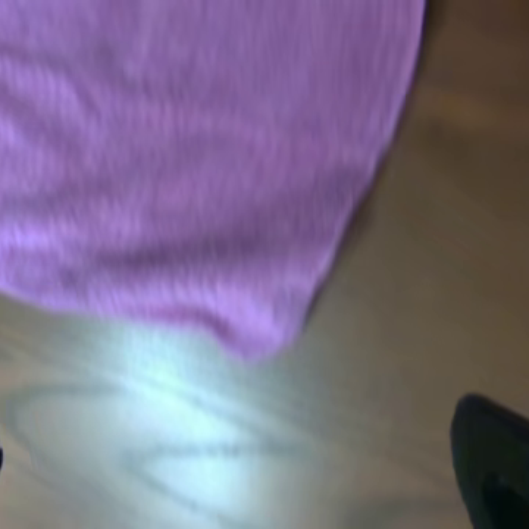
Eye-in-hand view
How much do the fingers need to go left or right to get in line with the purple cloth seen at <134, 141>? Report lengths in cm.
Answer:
left by 4.5cm
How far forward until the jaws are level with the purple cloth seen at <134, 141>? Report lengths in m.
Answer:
approximately 0.199m
